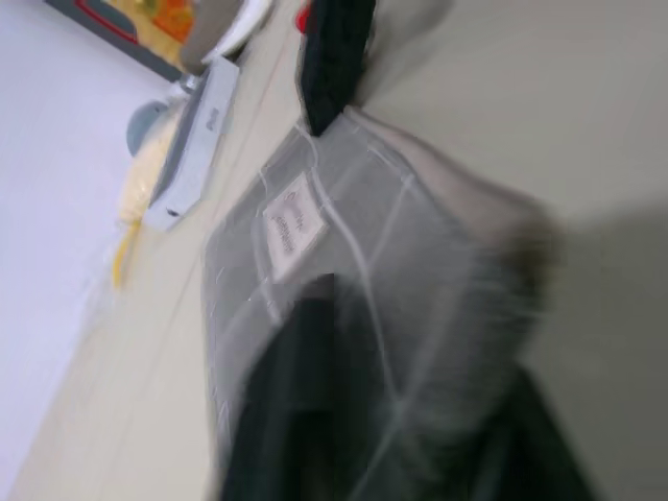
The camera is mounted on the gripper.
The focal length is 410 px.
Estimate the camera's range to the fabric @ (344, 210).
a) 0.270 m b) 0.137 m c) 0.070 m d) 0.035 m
b

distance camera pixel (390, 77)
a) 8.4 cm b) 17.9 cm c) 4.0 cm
b

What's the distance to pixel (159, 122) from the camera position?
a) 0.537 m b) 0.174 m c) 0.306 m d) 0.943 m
a

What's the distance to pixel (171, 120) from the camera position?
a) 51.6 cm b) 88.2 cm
a

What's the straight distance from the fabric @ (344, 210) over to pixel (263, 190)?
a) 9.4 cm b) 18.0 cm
a

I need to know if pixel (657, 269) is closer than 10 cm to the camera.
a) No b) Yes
b

